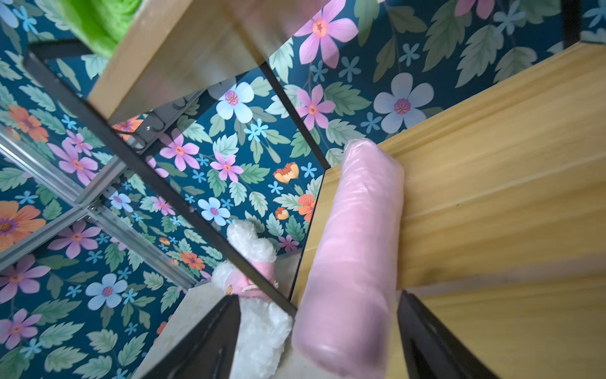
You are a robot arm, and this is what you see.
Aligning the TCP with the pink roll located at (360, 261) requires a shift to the right.
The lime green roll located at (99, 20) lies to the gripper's left.
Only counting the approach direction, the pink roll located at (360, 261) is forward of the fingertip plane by 2.9 cm.
